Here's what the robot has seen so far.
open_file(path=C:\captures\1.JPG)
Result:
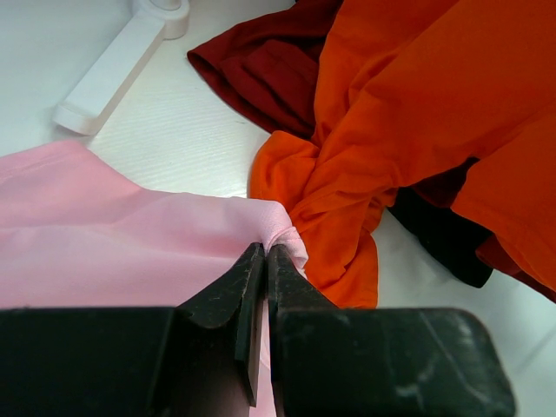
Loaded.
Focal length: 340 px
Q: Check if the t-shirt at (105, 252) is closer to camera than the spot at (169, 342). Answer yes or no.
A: No
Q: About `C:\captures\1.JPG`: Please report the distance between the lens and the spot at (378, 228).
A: 39.3 centimeters
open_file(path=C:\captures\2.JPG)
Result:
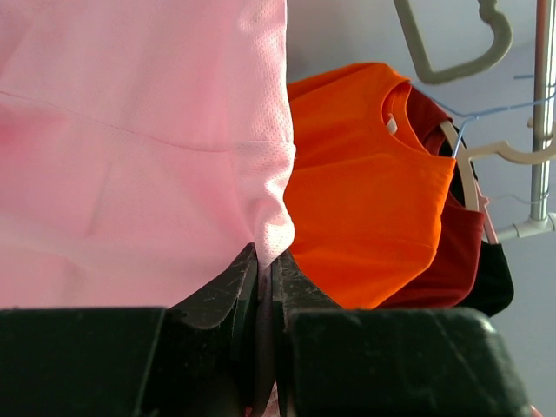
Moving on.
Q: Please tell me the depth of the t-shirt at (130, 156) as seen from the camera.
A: 18.0 centimeters
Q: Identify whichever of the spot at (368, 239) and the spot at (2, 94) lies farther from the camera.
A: The spot at (368, 239)
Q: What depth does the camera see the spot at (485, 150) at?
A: 46.5 centimeters
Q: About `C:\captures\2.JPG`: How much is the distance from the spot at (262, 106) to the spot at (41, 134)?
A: 13.9 centimeters
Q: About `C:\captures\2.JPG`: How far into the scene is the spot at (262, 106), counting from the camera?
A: 11.5 centimeters
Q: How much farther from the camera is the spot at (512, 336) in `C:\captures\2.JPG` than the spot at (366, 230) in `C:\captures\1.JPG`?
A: 22.4 centimeters
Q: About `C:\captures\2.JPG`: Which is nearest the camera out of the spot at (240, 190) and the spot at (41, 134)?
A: The spot at (240, 190)
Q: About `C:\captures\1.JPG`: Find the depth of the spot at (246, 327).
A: 8.1 centimeters
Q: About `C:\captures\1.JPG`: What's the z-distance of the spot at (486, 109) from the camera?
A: 27.5 centimeters
